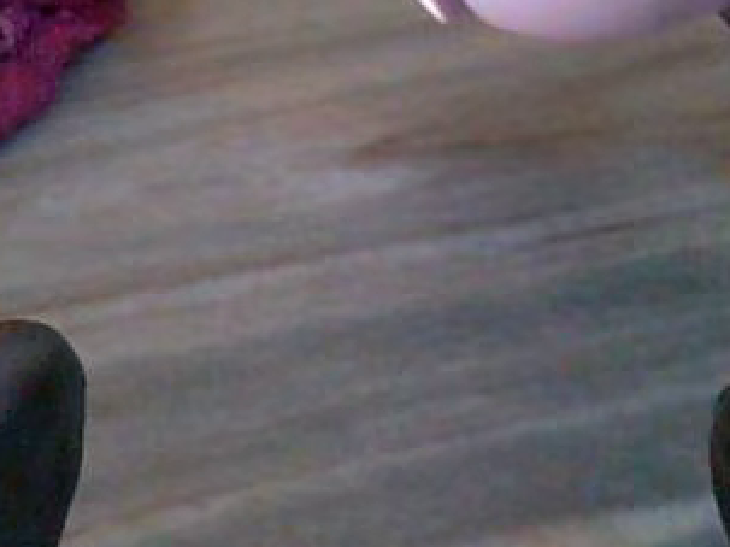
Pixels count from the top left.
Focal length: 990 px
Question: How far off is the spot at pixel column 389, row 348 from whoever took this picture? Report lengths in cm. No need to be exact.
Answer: 17cm

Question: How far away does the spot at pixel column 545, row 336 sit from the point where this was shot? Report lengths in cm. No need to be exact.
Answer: 17cm

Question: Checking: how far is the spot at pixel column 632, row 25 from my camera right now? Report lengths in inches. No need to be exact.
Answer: 7in

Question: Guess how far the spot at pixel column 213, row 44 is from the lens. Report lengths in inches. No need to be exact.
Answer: 11in

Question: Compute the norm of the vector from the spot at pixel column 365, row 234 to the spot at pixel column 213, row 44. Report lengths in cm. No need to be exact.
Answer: 11cm

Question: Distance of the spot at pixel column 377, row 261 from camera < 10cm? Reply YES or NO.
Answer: NO

